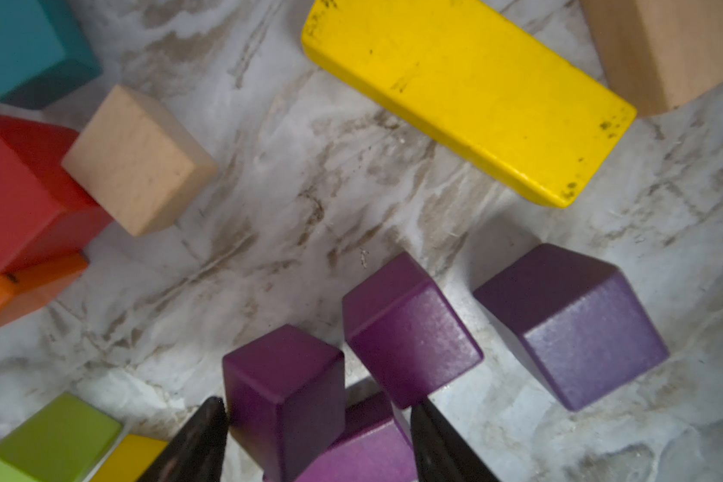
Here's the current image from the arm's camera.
teleop check: sideways distance from claw to the yellow bar at (403, 35)?
A) left 0.022 m
B) right 0.022 m
=> B)
Does the end effector have to travel left to line up with the purple cube at (581, 335)?
A) Yes
B) No
=> B)
Looking at the image, how far left or right of the fingertips is the purple brick at (285, 371)?
=> Left 0.010 m
